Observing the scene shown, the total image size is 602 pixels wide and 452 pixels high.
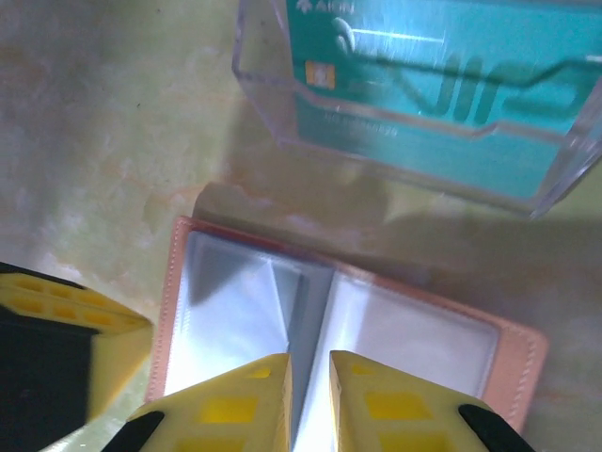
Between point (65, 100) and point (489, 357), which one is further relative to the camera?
point (65, 100)

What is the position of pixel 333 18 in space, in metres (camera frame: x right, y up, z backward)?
(0.009, 0.061, -0.107)

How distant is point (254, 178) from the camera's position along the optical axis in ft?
0.547

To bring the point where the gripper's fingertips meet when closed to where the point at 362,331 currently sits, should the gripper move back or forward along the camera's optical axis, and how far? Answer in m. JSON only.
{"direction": "forward", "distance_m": 0.045}

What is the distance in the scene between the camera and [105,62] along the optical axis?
198 mm

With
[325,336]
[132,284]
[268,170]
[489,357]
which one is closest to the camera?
[489,357]

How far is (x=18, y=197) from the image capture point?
23.4 centimetres

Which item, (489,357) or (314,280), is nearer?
(489,357)

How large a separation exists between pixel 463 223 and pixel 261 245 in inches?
3.32

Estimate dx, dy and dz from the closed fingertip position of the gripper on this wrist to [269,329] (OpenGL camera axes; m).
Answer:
(-0.016, -0.006, -0.059)

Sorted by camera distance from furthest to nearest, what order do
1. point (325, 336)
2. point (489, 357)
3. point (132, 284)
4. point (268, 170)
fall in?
point (132, 284)
point (268, 170)
point (325, 336)
point (489, 357)

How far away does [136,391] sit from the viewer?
20.4 cm

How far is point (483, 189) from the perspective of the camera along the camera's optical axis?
12.6 centimetres

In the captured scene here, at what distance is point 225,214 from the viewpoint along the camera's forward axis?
0.174 meters

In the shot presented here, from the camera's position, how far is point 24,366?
0.376 feet

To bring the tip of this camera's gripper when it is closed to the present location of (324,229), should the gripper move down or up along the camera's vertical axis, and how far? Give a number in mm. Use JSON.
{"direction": "up", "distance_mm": 35}

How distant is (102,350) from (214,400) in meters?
0.082

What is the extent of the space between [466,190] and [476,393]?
0.227 feet

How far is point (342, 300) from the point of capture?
14.1 centimetres

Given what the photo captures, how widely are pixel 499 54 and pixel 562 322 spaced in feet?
0.300

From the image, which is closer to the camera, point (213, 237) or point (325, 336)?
point (325, 336)

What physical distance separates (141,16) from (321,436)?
0.711ft

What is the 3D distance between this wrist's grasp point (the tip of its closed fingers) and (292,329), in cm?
5.7

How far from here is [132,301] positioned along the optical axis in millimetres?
201

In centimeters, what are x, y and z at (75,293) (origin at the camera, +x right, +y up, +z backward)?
(-9.6, -2.8, -15.3)

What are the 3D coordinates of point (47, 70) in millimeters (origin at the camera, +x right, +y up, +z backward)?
(-153, 93, -217)

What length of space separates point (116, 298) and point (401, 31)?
0.194 meters
